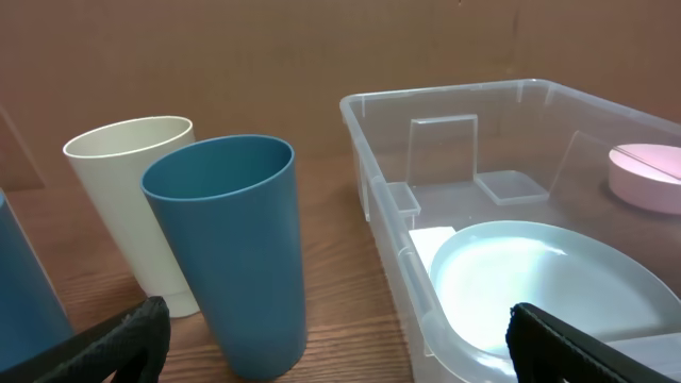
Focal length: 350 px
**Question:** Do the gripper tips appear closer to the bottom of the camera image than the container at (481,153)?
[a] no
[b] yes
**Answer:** [b] yes

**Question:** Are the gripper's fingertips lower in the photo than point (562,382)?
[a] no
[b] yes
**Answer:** [a] no

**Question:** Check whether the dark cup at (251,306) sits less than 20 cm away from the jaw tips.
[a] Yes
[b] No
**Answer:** [a] Yes

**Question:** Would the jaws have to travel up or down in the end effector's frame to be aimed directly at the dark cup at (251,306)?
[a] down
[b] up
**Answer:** [a] down

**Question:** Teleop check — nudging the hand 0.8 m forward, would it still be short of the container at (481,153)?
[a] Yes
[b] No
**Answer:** [b] No

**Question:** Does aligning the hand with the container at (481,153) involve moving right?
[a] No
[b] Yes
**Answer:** [b] Yes

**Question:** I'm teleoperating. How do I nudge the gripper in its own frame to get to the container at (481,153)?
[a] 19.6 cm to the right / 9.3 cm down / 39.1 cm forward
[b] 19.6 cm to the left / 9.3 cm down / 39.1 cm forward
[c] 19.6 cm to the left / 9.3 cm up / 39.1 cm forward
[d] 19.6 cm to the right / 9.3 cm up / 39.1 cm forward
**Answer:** [a] 19.6 cm to the right / 9.3 cm down / 39.1 cm forward

